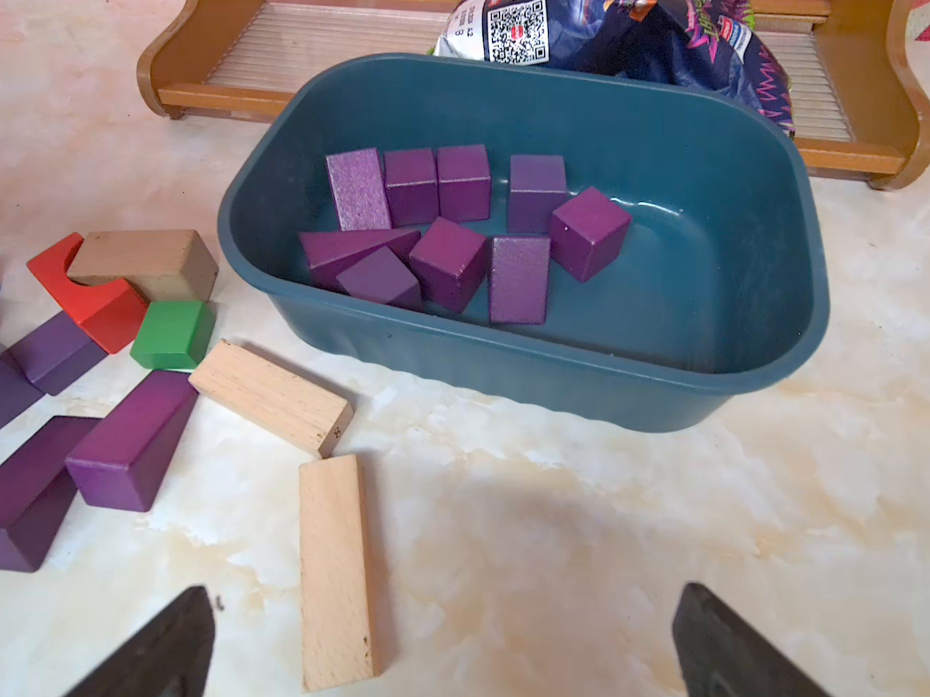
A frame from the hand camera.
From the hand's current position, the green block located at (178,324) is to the left.
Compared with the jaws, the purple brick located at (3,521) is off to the left.
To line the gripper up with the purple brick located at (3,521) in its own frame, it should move 170 mm to the left and 53 mm down.
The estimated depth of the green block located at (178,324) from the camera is 242 mm.
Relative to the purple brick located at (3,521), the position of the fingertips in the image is lower.
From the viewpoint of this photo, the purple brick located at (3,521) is 184 mm away.
